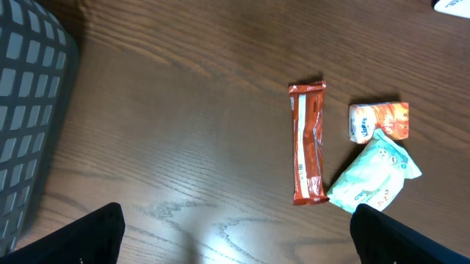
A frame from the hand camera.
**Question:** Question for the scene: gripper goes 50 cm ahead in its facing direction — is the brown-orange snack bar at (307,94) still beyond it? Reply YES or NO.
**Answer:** NO

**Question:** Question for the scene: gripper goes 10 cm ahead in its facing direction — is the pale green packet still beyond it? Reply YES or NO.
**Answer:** YES

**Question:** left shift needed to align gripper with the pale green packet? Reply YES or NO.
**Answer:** NO

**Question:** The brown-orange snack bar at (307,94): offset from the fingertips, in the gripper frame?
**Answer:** 10.2 cm right; 3.0 cm down; 26.1 cm forward

